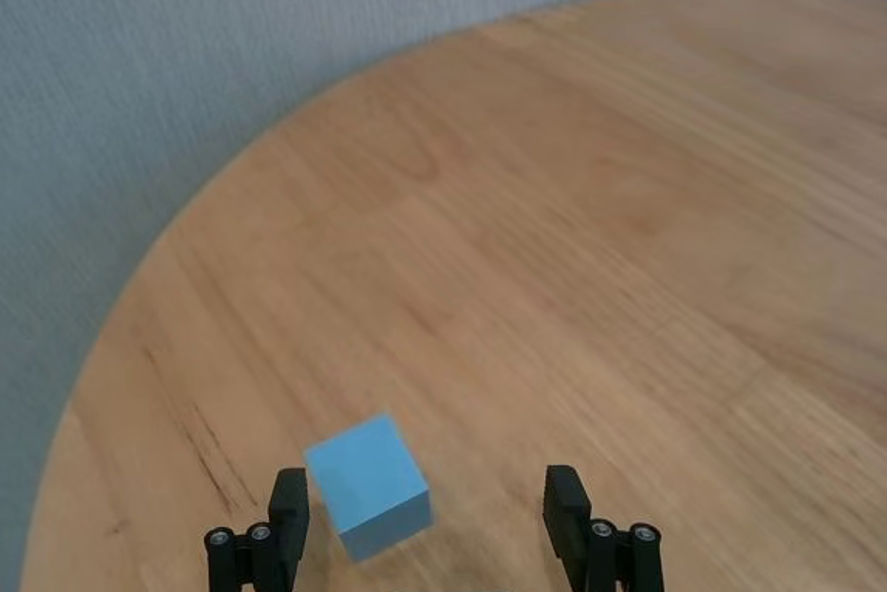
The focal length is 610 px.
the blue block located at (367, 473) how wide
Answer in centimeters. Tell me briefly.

Width-wise, the blue block located at (367, 473) comes in at 2.9 centimeters.

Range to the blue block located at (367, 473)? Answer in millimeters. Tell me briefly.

In this image, the depth of the blue block located at (367, 473) is roughly 185 millimeters.

